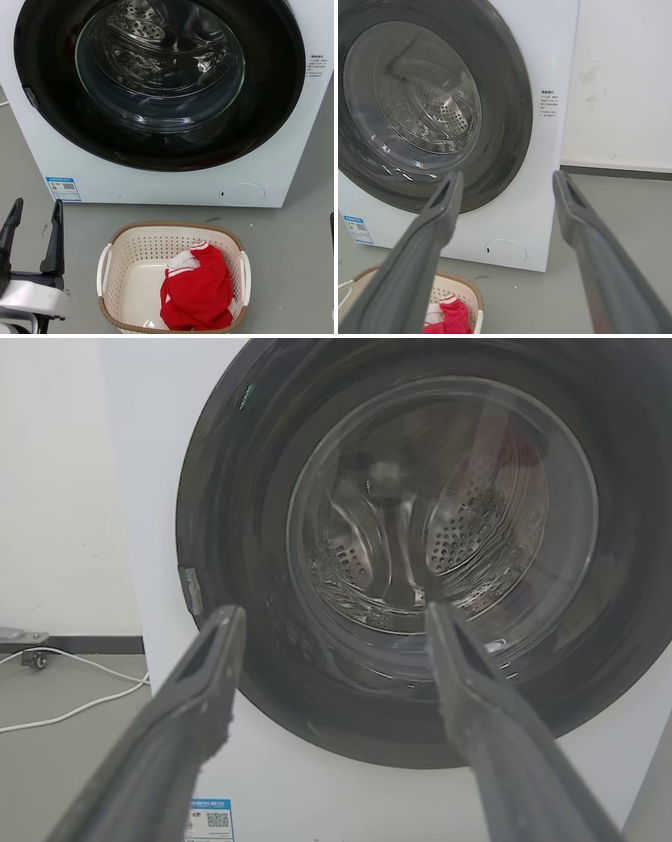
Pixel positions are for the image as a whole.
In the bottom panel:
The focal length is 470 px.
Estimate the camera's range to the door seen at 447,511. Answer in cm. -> 49.4
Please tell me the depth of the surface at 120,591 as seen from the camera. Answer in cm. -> 112.6
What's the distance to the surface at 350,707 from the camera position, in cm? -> 49.8
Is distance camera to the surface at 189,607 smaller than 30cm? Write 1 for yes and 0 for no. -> 0
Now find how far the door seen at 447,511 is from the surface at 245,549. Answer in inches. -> 8.5
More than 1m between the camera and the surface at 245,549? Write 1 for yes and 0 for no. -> 0
